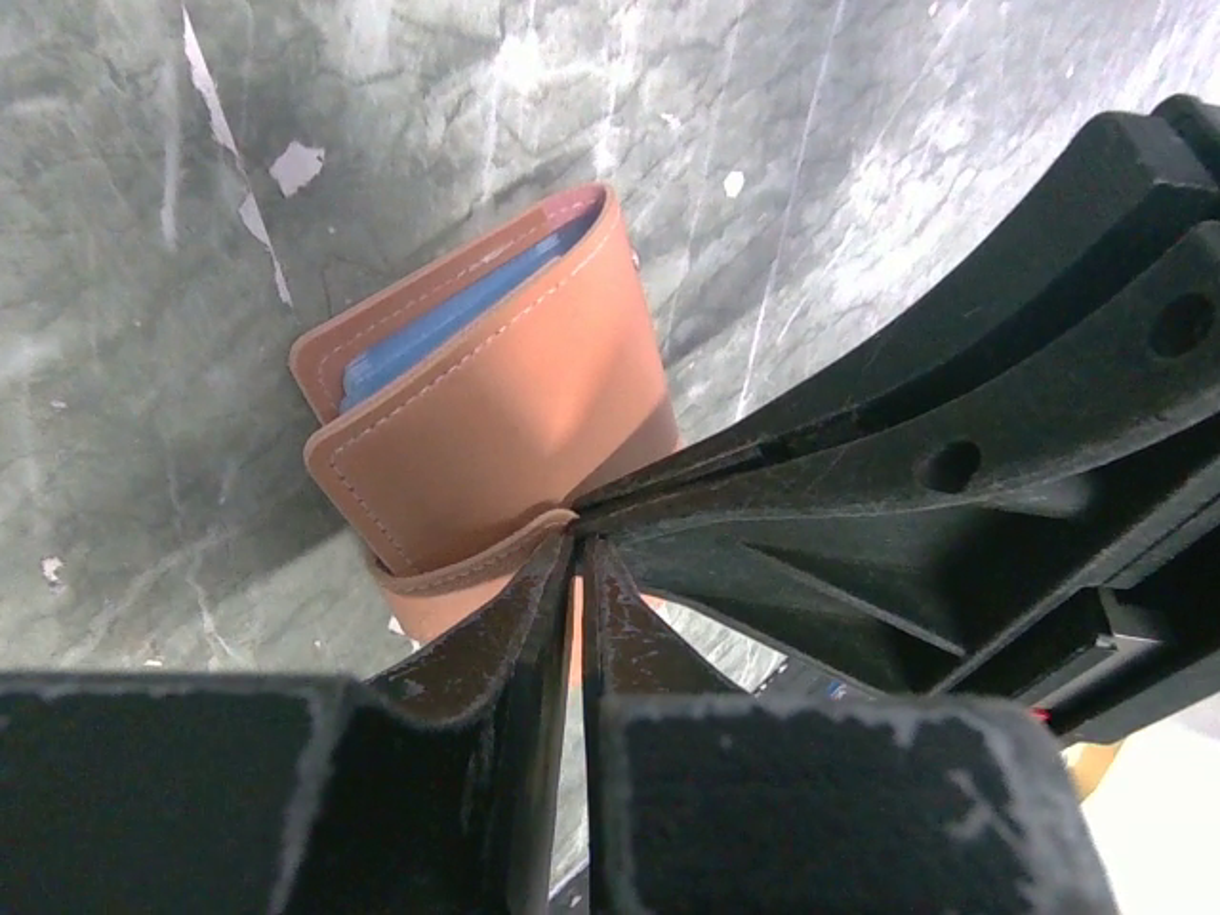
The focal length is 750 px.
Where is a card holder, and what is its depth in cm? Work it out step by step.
Position in the image: (460, 466)
Edge pixels: (425, 269), (567, 522)
Apparent size = sqrt((567 - 425)**2 + (522 - 269)**2) = 290 px
Actual size ~ 5.6 cm
Distance from the camera = focal length * actual size / apparent size = 750 * 5.6 / 290 = 14.5 cm
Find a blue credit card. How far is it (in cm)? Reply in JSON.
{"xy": [387, 361], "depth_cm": 13.1}
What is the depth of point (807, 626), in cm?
15.5
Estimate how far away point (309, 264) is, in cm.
12.4
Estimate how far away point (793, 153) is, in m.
0.203
